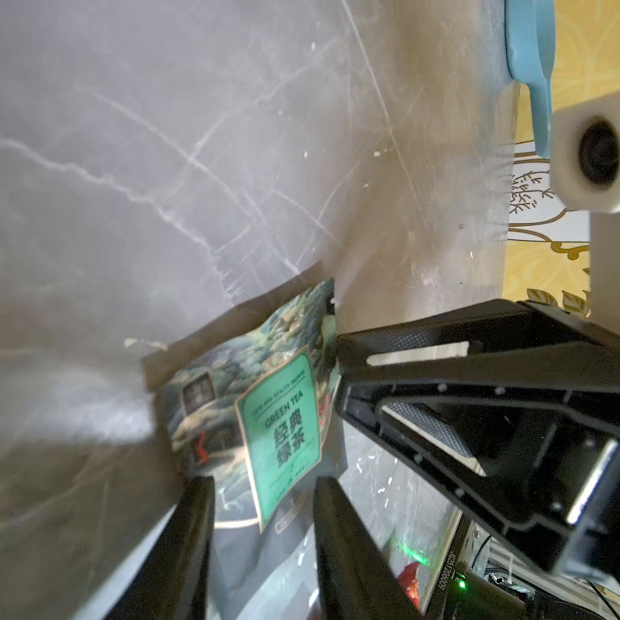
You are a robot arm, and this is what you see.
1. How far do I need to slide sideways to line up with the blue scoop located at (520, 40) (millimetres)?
right by 249 mm
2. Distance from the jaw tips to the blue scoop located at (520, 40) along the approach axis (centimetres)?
33.5 cm
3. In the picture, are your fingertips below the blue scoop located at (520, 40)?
yes
